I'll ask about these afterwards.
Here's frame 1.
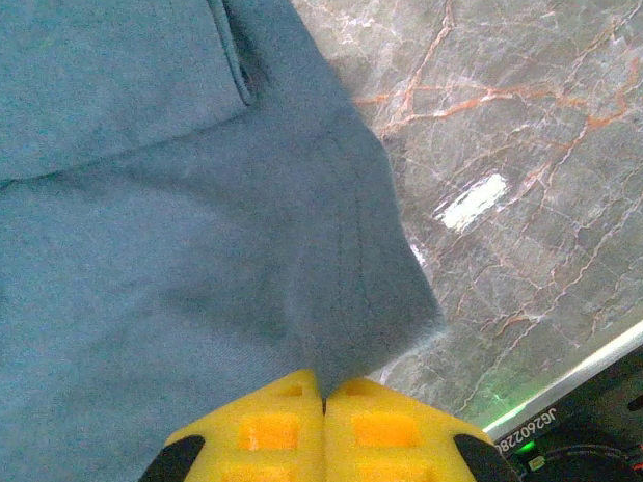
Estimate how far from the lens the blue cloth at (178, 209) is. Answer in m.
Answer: 0.165
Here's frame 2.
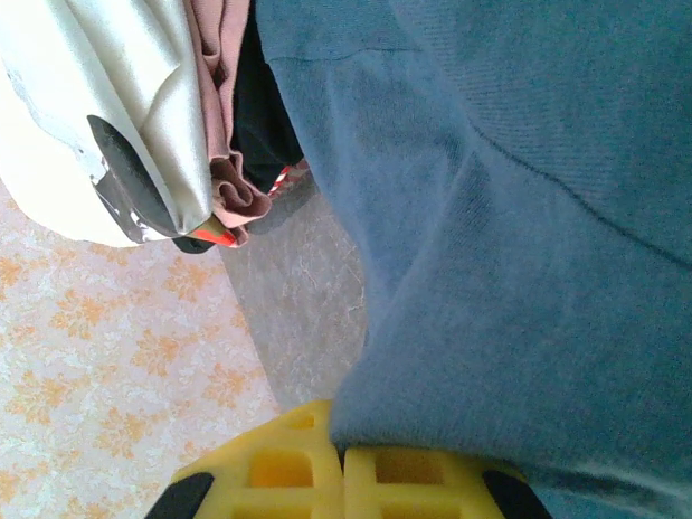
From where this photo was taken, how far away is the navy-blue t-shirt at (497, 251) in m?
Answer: 0.094
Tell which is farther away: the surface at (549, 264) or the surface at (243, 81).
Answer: surface at (243, 81)
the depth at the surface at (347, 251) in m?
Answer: 0.220
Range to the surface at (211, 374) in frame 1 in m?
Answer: 0.186
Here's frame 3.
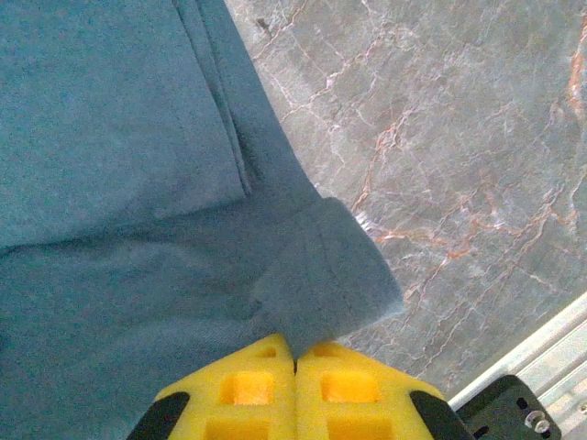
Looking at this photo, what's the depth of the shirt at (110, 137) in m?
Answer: 0.142
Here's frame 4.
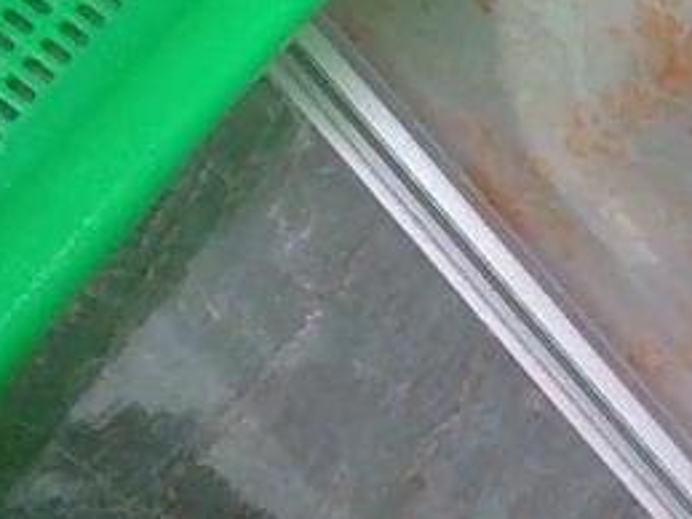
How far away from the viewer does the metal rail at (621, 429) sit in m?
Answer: 0.292
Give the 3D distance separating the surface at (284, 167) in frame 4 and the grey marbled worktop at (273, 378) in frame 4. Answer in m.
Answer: 0.057
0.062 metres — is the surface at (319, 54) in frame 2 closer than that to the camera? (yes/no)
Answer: no
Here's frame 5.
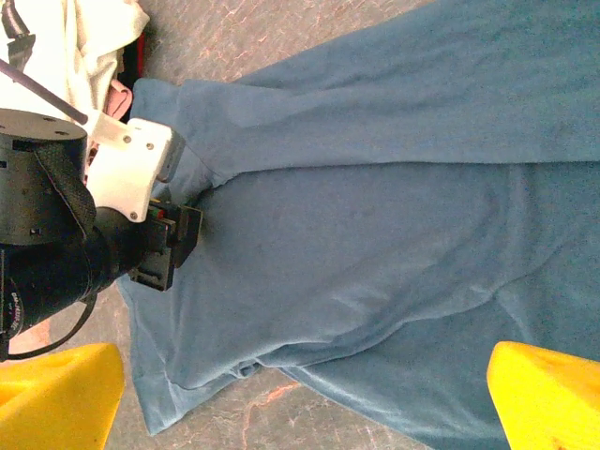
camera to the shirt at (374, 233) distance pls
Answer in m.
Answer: 0.255
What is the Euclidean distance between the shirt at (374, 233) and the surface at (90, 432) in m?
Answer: 0.202
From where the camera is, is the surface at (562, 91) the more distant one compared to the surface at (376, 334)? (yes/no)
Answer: no
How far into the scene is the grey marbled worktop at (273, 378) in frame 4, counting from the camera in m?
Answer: 0.274
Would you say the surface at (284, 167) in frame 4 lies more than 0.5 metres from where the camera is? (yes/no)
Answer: no
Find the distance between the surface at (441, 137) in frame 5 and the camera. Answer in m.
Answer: 0.231
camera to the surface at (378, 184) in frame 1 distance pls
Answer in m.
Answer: 0.153
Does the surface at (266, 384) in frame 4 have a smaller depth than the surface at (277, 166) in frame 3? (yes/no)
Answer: no
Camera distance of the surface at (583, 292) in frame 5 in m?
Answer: 0.179
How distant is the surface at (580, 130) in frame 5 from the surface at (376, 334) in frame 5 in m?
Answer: 0.165
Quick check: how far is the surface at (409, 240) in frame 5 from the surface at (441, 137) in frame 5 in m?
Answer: 0.069
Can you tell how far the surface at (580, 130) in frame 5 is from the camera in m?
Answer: 0.187
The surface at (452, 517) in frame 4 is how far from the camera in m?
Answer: 0.276
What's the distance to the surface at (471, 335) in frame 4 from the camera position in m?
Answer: 0.286
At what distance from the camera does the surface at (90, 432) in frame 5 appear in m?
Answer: 0.081
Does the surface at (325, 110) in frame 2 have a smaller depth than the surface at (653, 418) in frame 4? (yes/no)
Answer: yes
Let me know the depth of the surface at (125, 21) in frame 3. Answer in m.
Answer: 0.137
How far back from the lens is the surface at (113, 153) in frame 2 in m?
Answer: 0.164
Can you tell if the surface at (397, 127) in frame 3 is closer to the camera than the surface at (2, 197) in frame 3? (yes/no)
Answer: no
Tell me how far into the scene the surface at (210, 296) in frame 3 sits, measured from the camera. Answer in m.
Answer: 0.152
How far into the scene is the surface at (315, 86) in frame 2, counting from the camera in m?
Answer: 0.159
